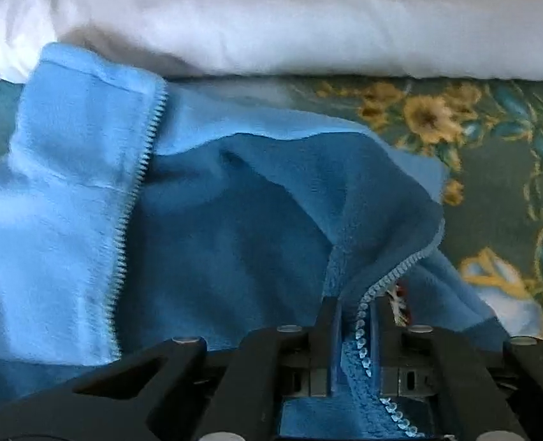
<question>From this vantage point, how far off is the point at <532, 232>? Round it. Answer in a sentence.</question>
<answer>It's 28 cm away.</answer>
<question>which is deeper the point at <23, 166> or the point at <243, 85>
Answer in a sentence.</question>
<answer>It's the point at <243, 85>.</answer>
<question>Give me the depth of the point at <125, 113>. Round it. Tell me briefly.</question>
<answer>Depth: 28 cm.</answer>
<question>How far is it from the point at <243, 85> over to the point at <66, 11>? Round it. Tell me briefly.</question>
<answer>~15 cm</answer>
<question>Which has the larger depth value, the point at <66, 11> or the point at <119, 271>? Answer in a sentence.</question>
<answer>The point at <66, 11> is the farther one.</answer>
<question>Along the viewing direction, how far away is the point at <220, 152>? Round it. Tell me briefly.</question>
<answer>Around 27 cm.</answer>
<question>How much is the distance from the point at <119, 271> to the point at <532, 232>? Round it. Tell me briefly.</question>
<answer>26 cm</answer>
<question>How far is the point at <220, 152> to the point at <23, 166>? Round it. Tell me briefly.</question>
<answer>Approximately 13 cm.</answer>
